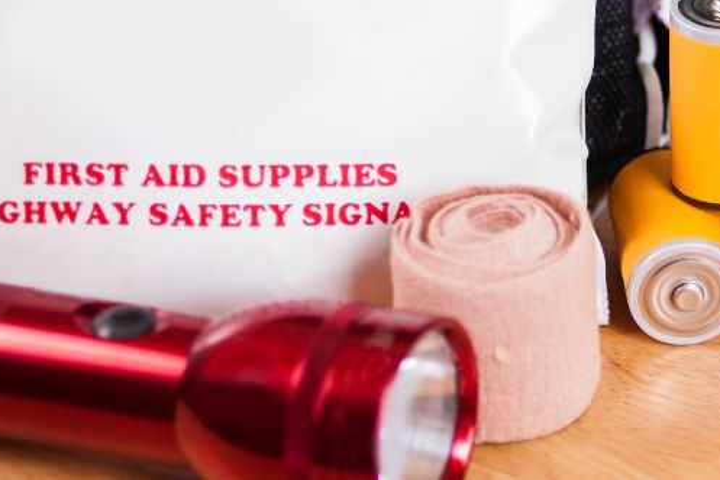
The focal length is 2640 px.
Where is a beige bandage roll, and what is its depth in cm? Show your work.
Pixel: (509, 298)
Edges: (459, 190), (565, 422)
Span in the image = sqrt((565 - 459)^2 + (422 - 190)^2) = 255 px
Actual span: about 6.8 cm
Depth = focal length * actual span / span in the image = 2640 * 6.8 / 255 = 70.4 cm
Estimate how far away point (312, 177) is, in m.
0.728
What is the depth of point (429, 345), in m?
0.679
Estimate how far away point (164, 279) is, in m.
0.732
